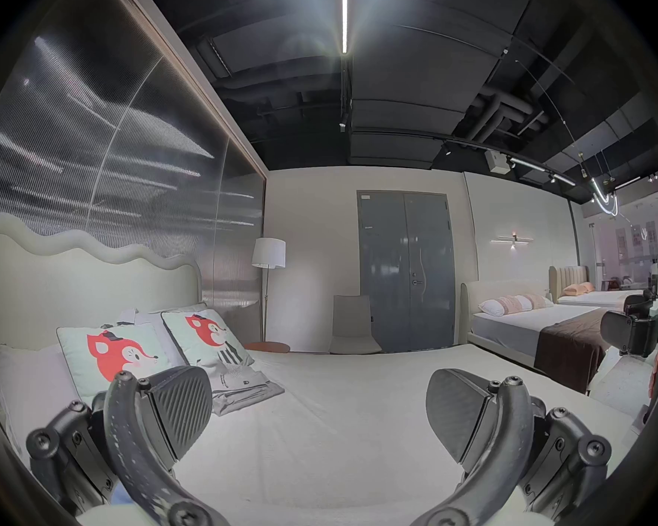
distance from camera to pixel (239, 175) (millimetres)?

Roughly 2219mm from the viewpoint.

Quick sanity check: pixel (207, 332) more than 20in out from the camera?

yes

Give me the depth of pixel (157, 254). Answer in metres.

Roughly 0.989m from the viewpoint.

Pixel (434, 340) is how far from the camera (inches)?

Roughly 106.7in from the viewpoint.

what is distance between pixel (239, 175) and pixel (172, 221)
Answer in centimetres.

Somewhere around 130.1cm.

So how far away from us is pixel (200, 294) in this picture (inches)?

53.5in from the camera.

